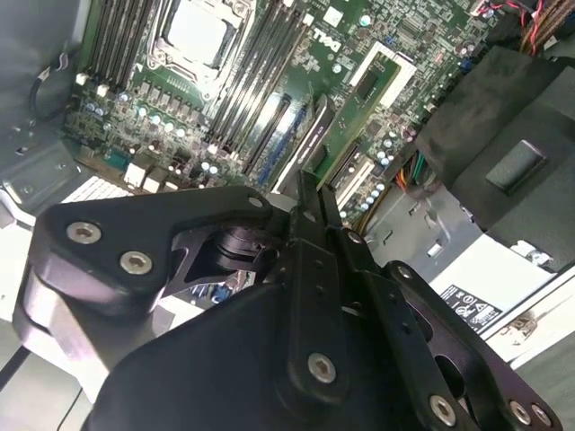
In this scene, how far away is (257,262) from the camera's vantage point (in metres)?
0.114

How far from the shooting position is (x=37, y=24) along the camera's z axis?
26.2 cm

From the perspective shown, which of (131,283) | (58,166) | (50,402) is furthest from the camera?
(50,402)

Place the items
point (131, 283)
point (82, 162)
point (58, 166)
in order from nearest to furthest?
1. point (131, 283)
2. point (58, 166)
3. point (82, 162)

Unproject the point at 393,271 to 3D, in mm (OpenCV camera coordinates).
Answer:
(36, 19, 118)

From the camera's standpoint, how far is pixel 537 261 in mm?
238

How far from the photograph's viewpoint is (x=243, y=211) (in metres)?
0.111

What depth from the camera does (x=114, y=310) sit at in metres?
0.068

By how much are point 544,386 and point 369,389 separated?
2.473 metres

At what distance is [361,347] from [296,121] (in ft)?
0.943

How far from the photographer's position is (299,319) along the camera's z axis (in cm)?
7.1

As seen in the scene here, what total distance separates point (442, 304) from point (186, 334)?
0.081m

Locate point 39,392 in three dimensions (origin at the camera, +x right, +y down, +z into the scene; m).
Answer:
(-1.107, 0.807, 1.582)

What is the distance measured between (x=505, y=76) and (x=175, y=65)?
26.9cm

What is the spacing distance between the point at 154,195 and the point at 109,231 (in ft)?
0.065

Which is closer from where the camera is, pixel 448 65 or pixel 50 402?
pixel 448 65

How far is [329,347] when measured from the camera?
0.225ft

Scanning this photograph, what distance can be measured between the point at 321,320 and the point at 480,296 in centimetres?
23.0

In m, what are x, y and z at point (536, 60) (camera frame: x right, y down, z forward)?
(0.163, -0.099, 0.229)

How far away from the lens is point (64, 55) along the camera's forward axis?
0.309m

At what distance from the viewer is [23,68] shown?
27.1 centimetres

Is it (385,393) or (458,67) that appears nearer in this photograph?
(385,393)

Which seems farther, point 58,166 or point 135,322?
point 58,166
